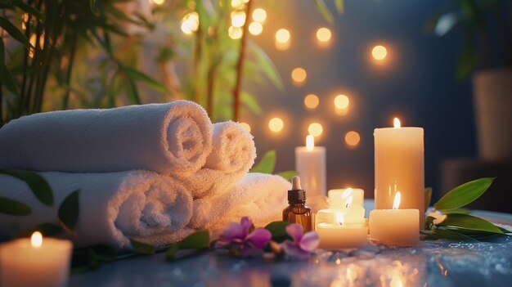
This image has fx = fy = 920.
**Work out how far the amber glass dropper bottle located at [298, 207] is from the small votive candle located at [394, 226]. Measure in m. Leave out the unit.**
0.13

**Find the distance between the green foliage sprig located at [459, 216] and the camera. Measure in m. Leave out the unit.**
1.27

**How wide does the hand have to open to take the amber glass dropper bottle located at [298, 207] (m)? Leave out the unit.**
0.03

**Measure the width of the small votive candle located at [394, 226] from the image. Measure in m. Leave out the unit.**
0.06

